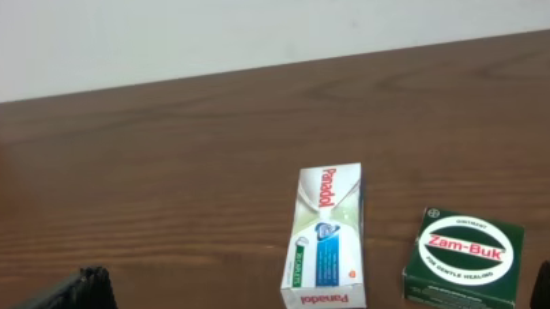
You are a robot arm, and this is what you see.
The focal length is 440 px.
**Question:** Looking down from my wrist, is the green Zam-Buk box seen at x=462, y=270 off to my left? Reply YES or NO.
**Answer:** NO

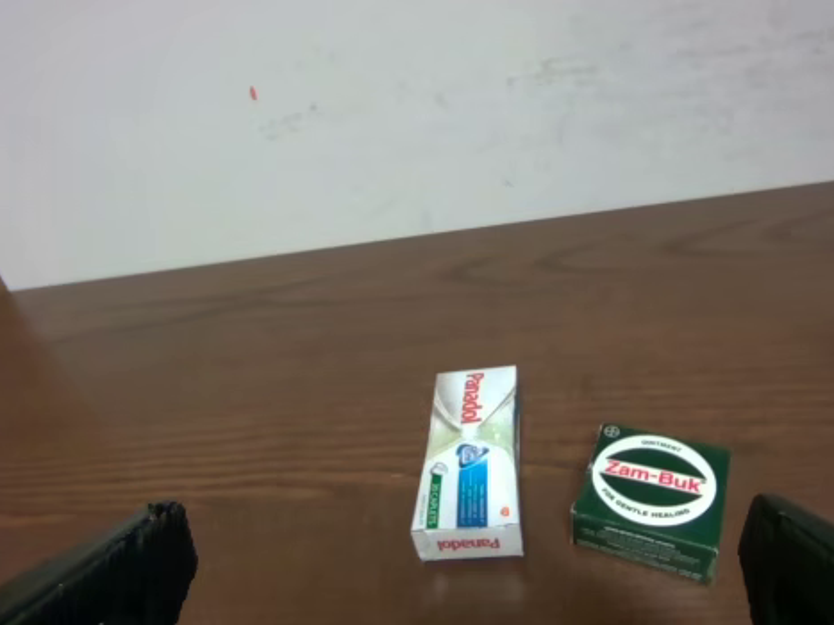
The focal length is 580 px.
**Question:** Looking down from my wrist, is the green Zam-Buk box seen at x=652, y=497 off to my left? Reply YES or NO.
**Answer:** NO

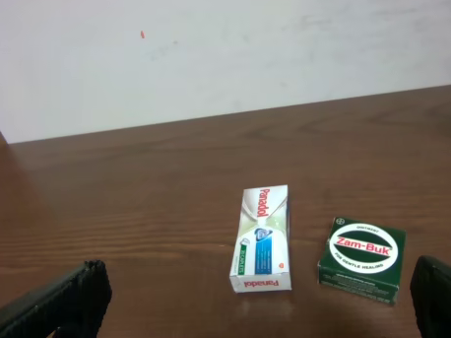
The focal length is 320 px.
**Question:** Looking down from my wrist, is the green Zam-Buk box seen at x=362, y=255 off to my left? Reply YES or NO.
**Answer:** NO

